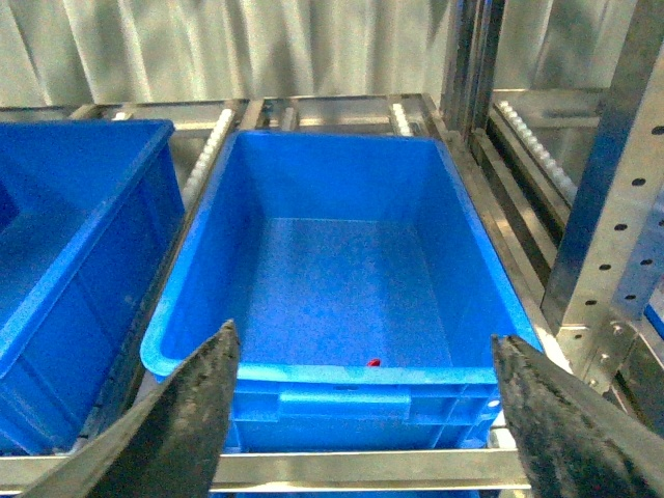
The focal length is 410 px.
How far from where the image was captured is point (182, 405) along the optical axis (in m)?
0.08

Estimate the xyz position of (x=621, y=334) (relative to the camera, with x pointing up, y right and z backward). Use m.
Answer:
(-0.103, 0.368, -0.519)

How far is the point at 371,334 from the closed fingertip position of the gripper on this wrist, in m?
0.48

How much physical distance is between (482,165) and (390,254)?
0.46 m

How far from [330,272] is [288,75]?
773 mm

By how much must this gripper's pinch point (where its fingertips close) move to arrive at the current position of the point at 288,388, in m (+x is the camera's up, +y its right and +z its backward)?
(-0.088, -0.043, -0.236)

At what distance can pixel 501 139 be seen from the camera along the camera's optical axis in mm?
1036

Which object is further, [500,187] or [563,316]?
[500,187]

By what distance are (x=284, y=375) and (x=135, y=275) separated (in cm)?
34.8

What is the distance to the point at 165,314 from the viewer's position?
37.3 cm

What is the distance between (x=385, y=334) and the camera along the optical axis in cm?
56.9

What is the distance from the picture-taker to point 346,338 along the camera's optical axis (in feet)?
1.85

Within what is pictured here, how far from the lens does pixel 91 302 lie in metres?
0.46

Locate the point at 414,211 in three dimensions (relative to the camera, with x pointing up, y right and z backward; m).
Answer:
(0.078, 0.150, -0.755)

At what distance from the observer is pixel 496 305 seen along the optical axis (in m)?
0.41

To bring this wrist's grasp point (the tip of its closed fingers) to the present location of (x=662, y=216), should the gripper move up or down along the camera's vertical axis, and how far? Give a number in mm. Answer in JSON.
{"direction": "up", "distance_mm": 61}

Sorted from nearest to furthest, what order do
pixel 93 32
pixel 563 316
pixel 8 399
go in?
pixel 8 399 < pixel 563 316 < pixel 93 32

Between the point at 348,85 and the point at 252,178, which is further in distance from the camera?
the point at 348,85

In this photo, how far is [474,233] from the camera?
478 millimetres

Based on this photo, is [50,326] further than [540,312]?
No

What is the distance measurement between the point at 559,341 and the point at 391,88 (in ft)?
3.04

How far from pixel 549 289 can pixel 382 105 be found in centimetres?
82.3

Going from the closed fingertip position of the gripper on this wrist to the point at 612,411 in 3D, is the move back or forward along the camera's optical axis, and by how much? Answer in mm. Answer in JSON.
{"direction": "back", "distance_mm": 31}

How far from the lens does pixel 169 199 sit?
69.6cm

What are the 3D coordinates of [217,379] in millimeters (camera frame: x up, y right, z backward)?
(-27, -25, -89)

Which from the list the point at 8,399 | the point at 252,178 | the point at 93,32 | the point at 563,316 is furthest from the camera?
the point at 93,32

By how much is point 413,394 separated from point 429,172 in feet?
1.48
